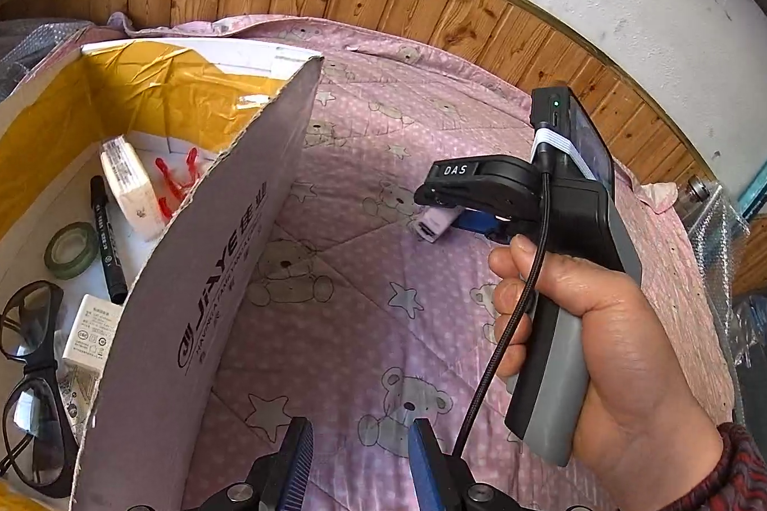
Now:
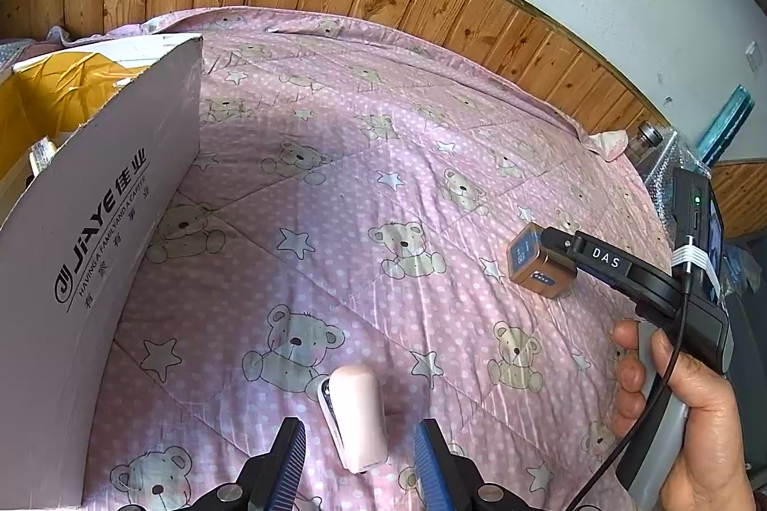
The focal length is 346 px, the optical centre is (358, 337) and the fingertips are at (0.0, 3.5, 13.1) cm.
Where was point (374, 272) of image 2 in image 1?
[476, 336]
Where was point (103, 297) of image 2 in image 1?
[212, 349]
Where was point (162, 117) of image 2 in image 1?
[284, 145]
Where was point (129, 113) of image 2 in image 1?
[262, 140]
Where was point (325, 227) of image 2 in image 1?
[431, 284]
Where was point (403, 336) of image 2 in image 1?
[500, 403]
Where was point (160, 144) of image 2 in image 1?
[278, 175]
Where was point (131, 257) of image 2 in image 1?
[236, 300]
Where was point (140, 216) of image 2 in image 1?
[250, 255]
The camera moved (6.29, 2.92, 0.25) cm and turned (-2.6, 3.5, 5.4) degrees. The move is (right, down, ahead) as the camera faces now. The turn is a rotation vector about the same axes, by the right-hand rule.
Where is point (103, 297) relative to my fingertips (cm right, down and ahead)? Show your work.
In image 1: (212, 349)
Lens distortion: too large to triangulate
Depth by eye ≈ 15.8 cm
Right of the camera ≈ -14.7 cm
Down from the camera ≈ -2.3 cm
From the fingertips = (right, down, depth) − fingertips = (-14.7, -2.3, 15.8) − (0.0, 3.5, 13.1) = (-14.7, -5.8, 2.7) cm
Between the fingers? no
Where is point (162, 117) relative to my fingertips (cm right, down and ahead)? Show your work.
In image 1: (284, 145)
Lens distortion: too large to triangulate
Depth by eye ≈ 16.2 cm
Right of the camera ≈ -12.7 cm
Down from the camera ≈ -14.2 cm
From the fingertips = (right, down, depth) − fingertips = (-12.7, -14.2, 16.2) − (0.0, 3.5, 13.1) = (-12.7, -17.7, 3.1) cm
Between the fingers? no
